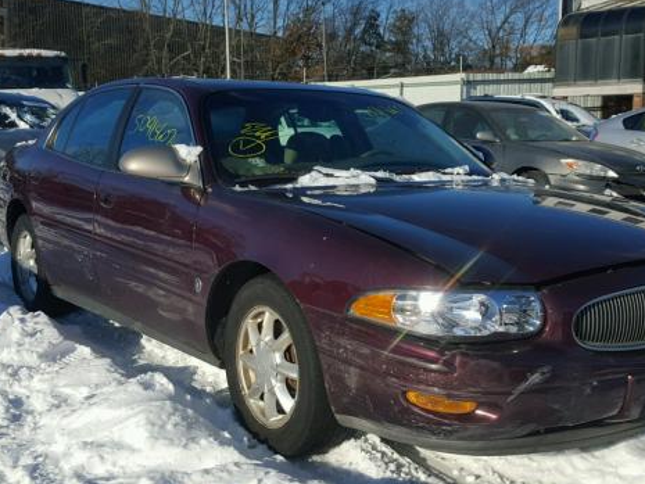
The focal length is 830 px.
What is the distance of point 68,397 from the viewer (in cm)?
393

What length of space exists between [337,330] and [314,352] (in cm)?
19

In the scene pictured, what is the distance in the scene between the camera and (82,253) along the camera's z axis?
15.3 ft

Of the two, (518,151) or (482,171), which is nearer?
(482,171)

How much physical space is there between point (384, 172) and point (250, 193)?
760mm

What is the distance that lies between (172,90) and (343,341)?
6.69ft

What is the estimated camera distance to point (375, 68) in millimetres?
54873

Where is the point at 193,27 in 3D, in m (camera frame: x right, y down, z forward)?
(-7.43, -12.41, 48.44)

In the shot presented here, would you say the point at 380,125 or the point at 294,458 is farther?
the point at 380,125

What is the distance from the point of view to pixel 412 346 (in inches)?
105

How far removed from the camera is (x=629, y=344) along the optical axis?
2801 mm

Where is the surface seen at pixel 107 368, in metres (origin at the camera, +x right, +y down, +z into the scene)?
(-1.06, 0.62, 4.19)

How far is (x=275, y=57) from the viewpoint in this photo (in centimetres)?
4749

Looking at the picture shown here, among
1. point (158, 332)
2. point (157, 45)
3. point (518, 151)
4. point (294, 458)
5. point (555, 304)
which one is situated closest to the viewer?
point (555, 304)

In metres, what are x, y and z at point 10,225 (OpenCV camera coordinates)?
(-2.15, -0.12, 5.89)

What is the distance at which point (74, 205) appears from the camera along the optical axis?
4.79 meters

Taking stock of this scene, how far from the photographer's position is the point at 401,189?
12.3 feet

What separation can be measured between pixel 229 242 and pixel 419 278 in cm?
104

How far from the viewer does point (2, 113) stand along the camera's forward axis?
9.63 meters

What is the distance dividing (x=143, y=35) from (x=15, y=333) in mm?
46163

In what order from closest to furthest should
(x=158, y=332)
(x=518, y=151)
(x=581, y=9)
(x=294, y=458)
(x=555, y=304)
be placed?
(x=555, y=304), (x=294, y=458), (x=158, y=332), (x=518, y=151), (x=581, y=9)

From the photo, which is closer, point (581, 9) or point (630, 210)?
point (630, 210)

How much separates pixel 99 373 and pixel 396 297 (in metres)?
1.95
